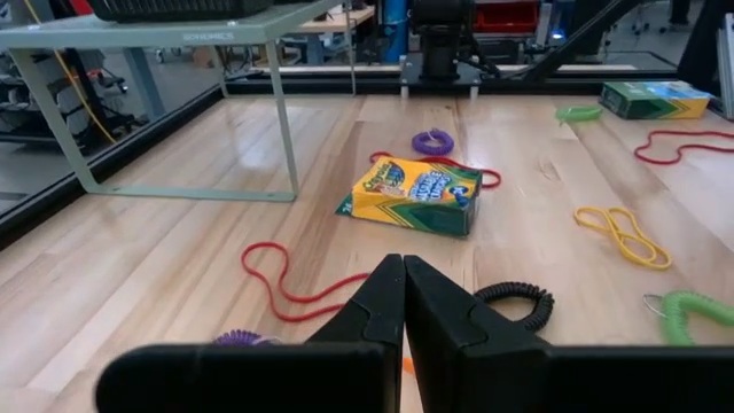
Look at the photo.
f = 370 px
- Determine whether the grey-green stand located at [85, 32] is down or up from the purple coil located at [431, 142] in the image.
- Up.
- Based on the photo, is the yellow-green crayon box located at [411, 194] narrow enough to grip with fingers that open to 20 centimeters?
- Yes.
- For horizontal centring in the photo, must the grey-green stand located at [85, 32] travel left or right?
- Right.
